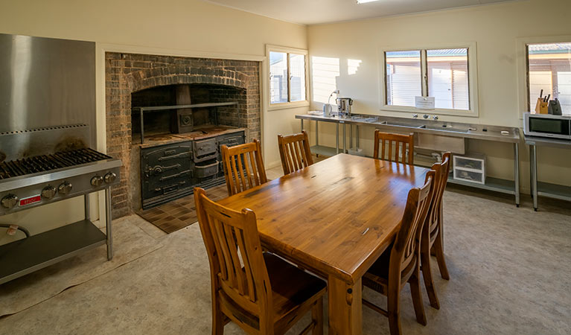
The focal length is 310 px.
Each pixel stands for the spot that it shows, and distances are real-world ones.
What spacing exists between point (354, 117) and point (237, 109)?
2084mm

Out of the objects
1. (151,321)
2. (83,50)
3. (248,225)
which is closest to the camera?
(248,225)

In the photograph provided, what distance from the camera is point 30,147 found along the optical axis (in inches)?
106

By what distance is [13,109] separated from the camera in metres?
2.57

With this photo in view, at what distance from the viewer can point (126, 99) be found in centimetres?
342

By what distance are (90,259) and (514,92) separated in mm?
5168

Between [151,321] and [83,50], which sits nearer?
[151,321]

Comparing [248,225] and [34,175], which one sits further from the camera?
[34,175]

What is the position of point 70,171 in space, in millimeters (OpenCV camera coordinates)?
(-1588, 30, 2273)

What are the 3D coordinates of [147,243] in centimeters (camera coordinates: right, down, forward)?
(-134, 73, 299)

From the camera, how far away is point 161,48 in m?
3.62

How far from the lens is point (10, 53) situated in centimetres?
251

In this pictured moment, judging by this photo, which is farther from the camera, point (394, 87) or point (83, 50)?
point (394, 87)

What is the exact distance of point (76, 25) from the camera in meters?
2.95

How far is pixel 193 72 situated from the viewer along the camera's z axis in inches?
158

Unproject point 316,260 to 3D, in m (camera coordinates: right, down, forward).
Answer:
(0.13, 0.41, 1.35)

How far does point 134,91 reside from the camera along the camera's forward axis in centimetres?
350

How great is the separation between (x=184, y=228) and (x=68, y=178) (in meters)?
1.26

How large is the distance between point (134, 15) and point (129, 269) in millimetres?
2663

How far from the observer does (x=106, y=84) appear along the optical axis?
321 cm

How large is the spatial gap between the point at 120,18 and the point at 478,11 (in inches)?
175

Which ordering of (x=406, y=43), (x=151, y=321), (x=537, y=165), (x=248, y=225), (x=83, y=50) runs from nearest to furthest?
1. (x=248, y=225)
2. (x=151, y=321)
3. (x=83, y=50)
4. (x=537, y=165)
5. (x=406, y=43)

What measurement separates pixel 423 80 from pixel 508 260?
308cm
